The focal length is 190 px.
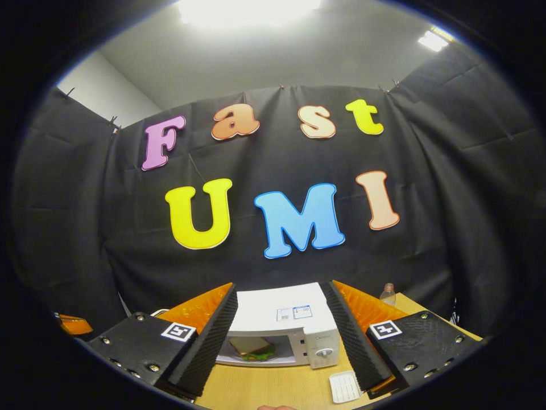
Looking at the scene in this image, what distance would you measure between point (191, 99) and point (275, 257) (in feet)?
6.995

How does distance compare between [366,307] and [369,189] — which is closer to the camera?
[366,307]

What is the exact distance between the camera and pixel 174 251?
68.3 cm

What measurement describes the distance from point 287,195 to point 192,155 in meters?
0.474

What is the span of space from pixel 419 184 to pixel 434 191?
9.2 centimetres

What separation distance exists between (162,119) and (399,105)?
1.328 m

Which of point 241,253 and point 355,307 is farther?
point 241,253

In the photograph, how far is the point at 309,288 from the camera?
520 mm

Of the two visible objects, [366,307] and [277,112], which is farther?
[277,112]

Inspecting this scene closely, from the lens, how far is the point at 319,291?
0.486 m

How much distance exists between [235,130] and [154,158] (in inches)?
16.66

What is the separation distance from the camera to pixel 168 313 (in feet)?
0.266

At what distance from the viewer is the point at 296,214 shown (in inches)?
28.52

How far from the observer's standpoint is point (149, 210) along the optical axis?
698 millimetres

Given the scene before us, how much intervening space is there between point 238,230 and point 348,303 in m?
0.640

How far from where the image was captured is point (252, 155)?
74.6cm

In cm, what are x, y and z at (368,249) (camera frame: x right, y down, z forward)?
(42.1, 22.2, 69.6)

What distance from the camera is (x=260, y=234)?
711 millimetres

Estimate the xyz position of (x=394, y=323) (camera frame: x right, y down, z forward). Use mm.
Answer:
(63, 70, 58)

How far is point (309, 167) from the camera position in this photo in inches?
29.37

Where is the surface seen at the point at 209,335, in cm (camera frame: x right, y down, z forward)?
(-3.6, 8.0, 6.9)
